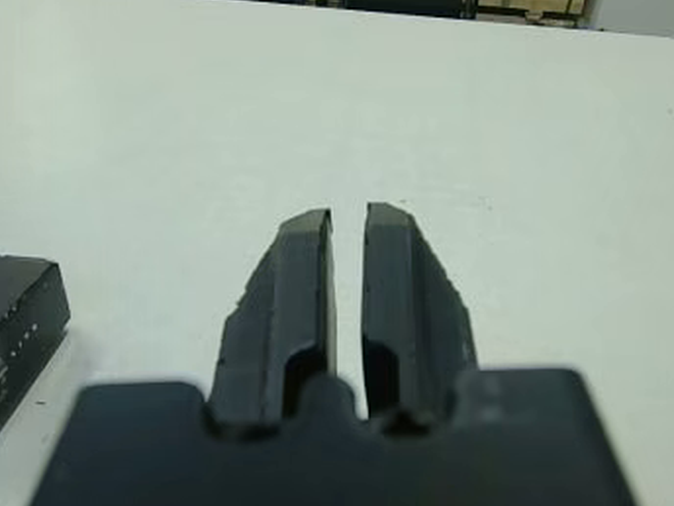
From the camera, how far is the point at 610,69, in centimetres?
Looks like 46.4 cm.
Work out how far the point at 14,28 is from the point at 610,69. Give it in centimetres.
Approximately 48.4 cm.
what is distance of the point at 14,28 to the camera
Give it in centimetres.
47.3 cm, roughly.
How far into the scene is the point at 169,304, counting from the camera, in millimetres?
I'd say 218 mm.
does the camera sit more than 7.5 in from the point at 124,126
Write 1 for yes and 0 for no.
1
